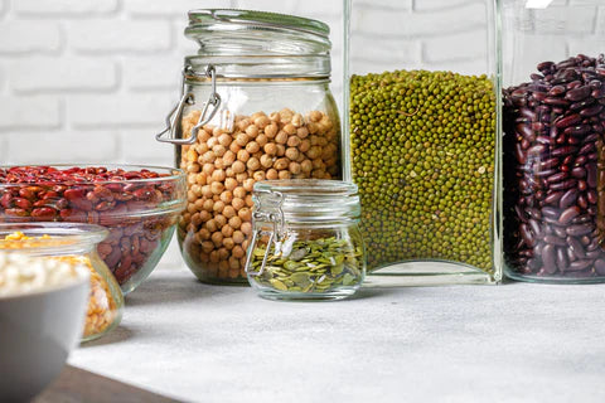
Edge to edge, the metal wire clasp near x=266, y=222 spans 21 millimetres.
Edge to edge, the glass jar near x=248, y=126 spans 117 millimetres.
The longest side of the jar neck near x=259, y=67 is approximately 100 millimetres.
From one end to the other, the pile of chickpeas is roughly 132 millimetres.
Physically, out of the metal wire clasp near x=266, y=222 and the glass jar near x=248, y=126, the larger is the glass jar.
